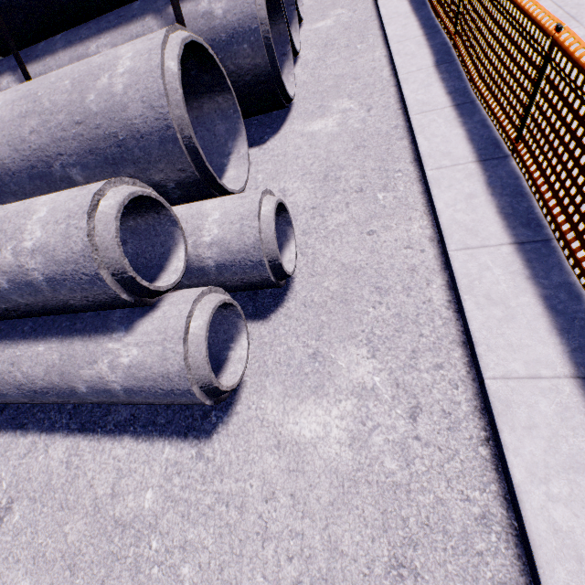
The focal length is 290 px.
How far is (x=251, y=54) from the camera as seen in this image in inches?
176

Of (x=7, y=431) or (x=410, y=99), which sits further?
(x=410, y=99)

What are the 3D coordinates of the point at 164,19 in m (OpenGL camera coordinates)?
(-1.95, 4.18, -4.48)

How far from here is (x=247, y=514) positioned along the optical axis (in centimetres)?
231

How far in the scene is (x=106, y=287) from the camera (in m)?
2.12

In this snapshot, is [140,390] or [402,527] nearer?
[402,527]

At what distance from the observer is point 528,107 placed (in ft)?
9.51

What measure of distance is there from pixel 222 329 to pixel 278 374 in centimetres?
77

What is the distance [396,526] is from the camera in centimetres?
203

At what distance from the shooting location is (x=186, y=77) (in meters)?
4.23

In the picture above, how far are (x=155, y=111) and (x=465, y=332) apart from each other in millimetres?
3758

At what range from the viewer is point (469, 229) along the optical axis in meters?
2.95

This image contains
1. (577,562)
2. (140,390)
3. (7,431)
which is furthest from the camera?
(7,431)

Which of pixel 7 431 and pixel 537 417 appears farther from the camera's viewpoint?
pixel 7 431

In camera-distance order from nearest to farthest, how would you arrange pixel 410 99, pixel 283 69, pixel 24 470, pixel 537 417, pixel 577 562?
1. pixel 577 562
2. pixel 537 417
3. pixel 24 470
4. pixel 410 99
5. pixel 283 69

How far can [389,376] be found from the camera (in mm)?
2561

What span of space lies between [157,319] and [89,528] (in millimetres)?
2010

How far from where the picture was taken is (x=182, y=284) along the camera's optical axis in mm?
3152

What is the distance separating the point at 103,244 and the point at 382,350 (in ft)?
7.90

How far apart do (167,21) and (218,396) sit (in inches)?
219

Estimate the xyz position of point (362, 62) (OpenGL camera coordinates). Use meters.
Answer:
(1.38, 4.53, -5.76)

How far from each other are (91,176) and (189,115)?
2.00m

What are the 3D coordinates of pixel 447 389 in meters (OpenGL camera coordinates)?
(1.26, -0.79, -2.38)
